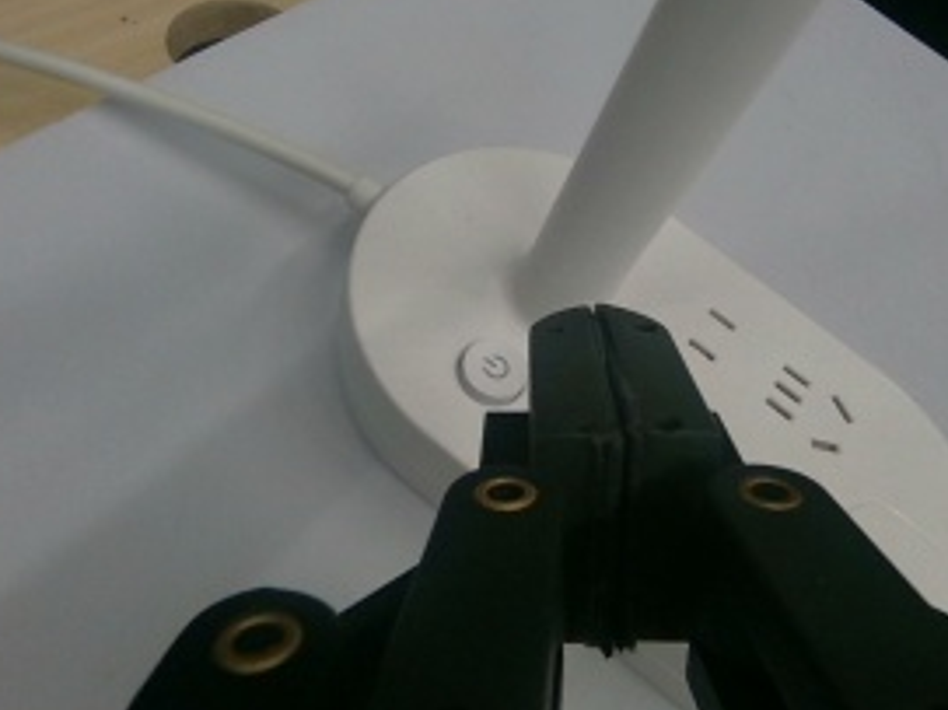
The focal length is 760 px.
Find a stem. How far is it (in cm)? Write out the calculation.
Pixel: (655, 127)
Edge pixels: (631, 52), (731, 124)
Size in pixels = √((731 - 631)² + (124 - 52)²) = 123 px
Physical size ≈ 2.0 cm
Distance = focal length · physical size / size in pixels = 760 · 2.0 / 123 = 12.4 cm
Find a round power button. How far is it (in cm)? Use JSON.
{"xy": [487, 368], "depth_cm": 16.9}
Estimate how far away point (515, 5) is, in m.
0.29
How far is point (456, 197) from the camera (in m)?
0.20
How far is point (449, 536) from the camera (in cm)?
6.5
